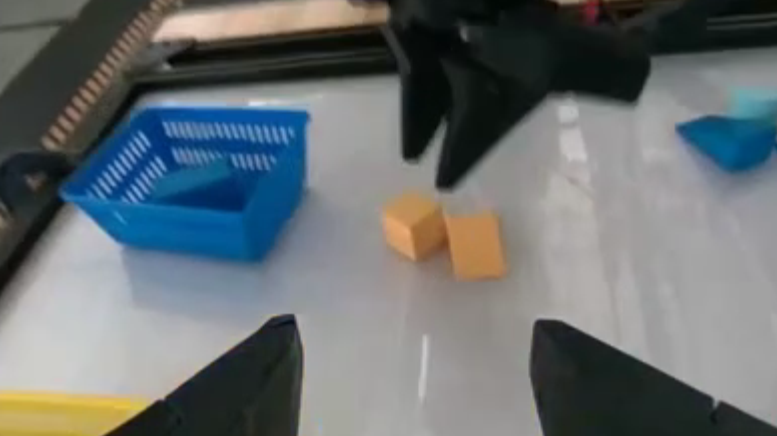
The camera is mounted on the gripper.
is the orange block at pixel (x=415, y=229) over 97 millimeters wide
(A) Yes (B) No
B
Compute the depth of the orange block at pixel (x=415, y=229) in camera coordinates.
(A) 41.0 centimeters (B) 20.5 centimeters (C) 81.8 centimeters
A
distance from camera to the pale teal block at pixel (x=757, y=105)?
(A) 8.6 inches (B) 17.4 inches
B
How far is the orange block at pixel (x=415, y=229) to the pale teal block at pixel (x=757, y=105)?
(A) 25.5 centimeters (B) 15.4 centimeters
A
